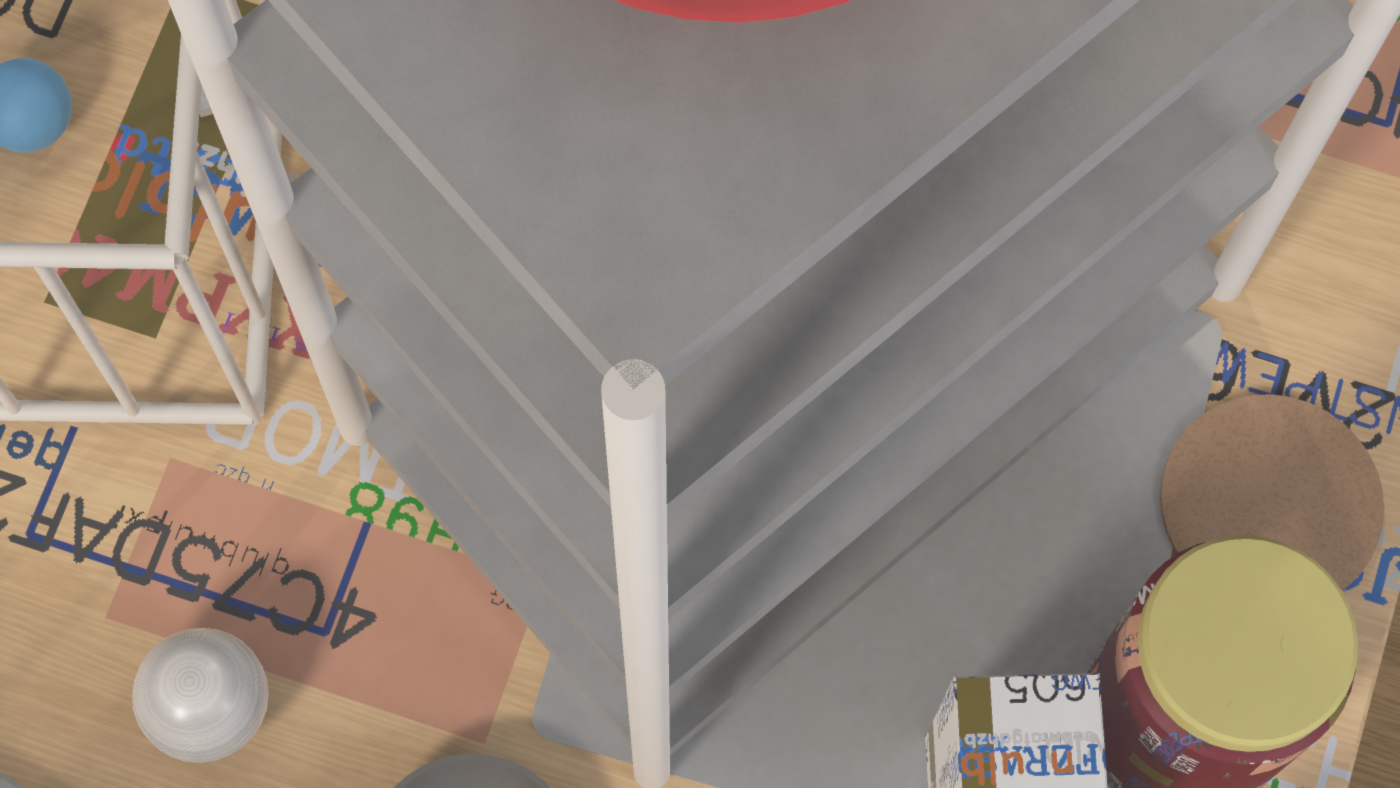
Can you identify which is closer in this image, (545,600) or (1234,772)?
(1234,772)

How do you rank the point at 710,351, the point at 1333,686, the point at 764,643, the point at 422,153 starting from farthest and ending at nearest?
1. the point at 764,643
2. the point at 1333,686
3. the point at 710,351
4. the point at 422,153

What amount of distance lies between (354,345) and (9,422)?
0.23 meters

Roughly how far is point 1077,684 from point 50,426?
477 mm

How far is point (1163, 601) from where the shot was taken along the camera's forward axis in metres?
1.06

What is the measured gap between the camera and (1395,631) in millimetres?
1925

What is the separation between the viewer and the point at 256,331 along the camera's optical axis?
124.1cm

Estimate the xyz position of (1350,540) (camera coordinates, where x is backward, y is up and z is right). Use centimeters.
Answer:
(-122.1, -6.5, 28.7)

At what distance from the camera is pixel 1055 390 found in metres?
1.23

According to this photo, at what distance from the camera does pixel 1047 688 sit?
107.3cm

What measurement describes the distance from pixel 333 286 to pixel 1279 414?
0.43 metres

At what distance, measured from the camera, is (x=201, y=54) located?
840 mm

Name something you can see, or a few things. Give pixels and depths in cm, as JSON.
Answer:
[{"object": "jar", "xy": [1225, 667], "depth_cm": 105.1}]

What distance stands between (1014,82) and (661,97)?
90 mm

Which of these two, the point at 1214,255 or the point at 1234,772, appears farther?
the point at 1214,255

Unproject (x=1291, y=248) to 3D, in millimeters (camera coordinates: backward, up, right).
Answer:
(-1268, 67, 271)

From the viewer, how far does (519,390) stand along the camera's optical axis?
81.6cm

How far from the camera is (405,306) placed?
96.1cm
